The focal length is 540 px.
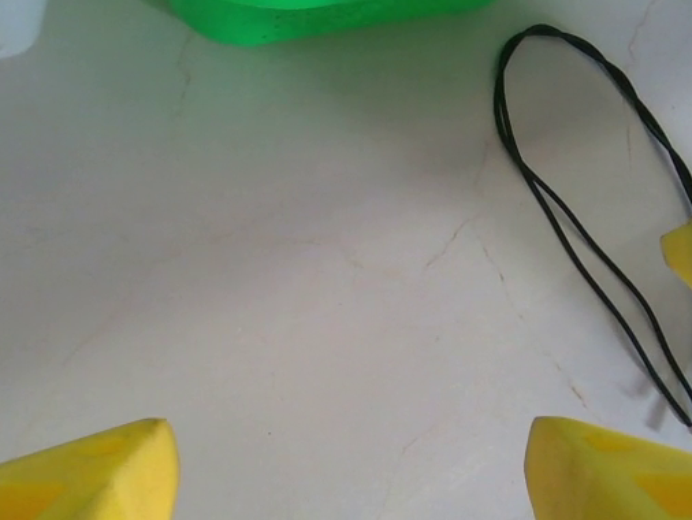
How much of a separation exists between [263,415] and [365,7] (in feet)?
0.621

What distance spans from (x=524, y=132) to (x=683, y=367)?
0.548 ft

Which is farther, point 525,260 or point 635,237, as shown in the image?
point 635,237

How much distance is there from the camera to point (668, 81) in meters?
0.356

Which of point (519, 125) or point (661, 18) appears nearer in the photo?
point (519, 125)

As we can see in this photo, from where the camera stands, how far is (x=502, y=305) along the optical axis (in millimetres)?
286

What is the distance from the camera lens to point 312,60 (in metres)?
0.275

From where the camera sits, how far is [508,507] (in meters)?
0.267

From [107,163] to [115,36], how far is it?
0.063m

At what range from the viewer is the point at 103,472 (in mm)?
74

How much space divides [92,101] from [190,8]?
6.1 cm

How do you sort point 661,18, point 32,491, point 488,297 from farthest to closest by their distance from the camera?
point 661,18, point 488,297, point 32,491

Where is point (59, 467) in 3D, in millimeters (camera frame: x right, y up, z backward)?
(-40, -29, -75)

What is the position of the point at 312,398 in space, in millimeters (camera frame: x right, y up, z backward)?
(-15, -63, -246)

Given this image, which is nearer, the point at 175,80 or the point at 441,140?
the point at 175,80

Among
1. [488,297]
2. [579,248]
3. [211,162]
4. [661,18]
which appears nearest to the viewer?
[211,162]

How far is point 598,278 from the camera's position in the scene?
30.9 cm

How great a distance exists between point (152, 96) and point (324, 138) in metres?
0.084

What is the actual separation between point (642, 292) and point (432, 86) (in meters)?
0.173

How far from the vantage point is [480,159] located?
29.8 cm

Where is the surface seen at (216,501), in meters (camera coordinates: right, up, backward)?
(-0.054, -0.101, -0.226)

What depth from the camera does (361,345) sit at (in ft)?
0.845

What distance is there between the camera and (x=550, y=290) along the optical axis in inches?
11.69
